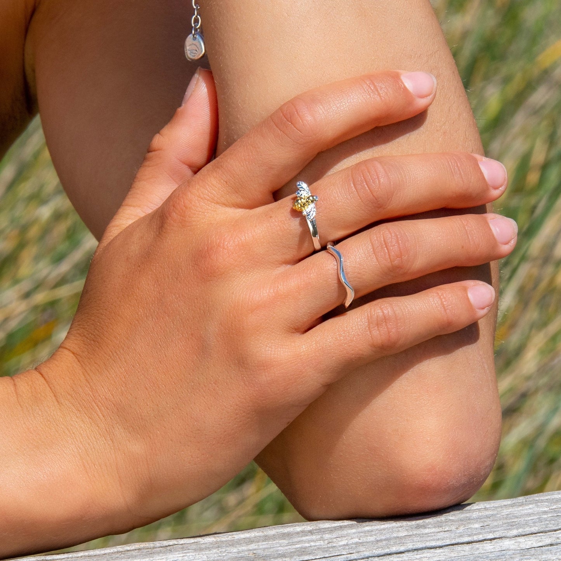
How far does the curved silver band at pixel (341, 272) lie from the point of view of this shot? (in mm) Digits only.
284

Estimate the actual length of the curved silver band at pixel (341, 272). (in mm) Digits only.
20

